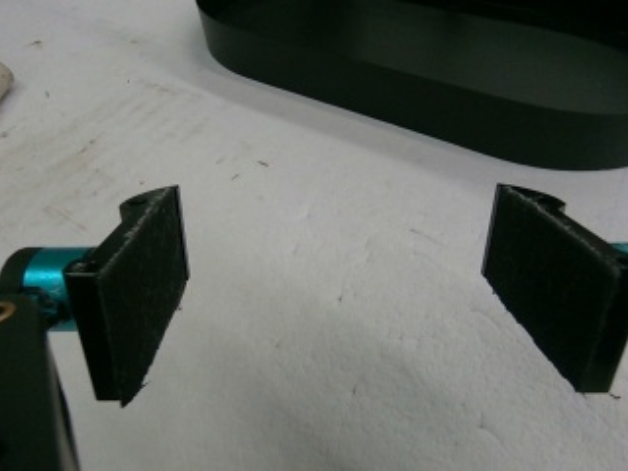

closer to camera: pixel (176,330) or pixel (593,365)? pixel (593,365)
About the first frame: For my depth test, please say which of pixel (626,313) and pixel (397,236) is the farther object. pixel (397,236)
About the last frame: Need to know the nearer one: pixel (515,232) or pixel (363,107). pixel (515,232)
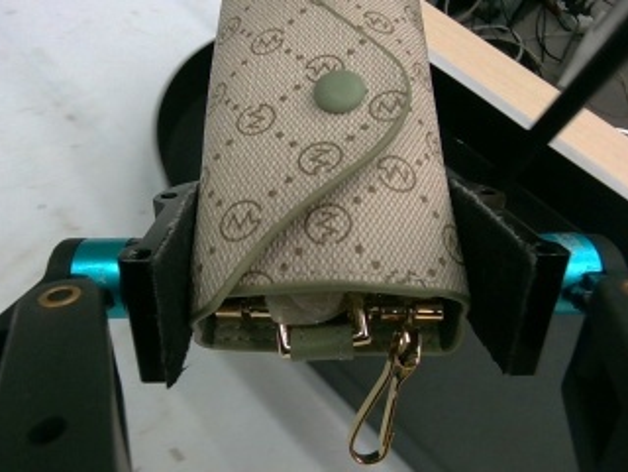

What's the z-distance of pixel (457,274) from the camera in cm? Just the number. 9.0
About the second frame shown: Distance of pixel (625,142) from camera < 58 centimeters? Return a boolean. True
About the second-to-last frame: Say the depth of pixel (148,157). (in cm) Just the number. 20.9
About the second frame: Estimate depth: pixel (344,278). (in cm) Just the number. 8.2
